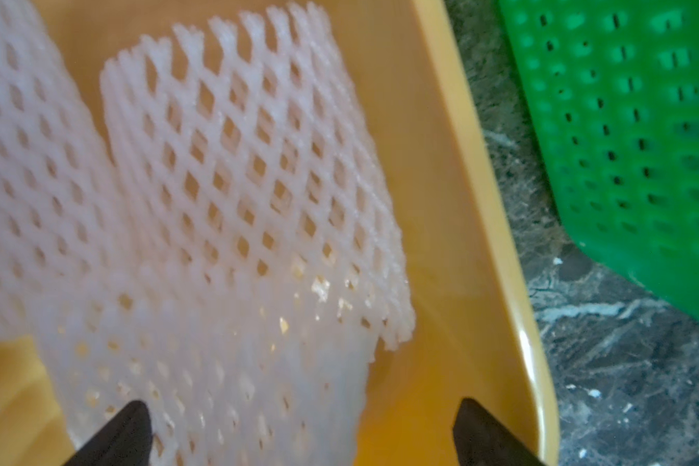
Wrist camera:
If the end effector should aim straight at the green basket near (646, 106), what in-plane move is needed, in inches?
3.1 in to the right, then 2.9 in up.
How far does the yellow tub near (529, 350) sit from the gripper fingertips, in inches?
2.3 in.
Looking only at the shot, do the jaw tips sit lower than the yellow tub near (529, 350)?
Yes.
